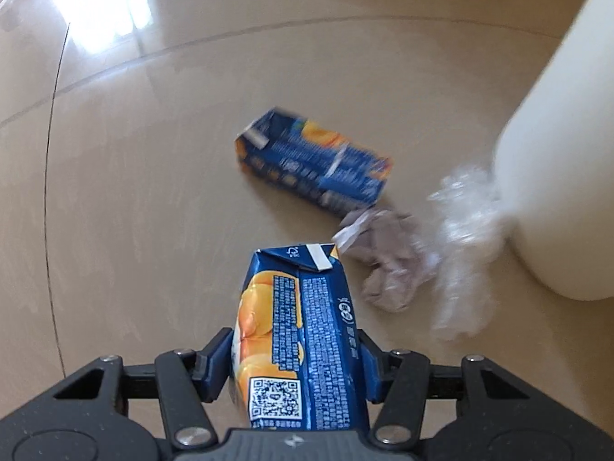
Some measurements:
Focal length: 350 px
Tell me the width of the blue juice carton located at x=319, y=163 in the real world.
1: 5.3 centimetres 2: 10.6 centimetres
1
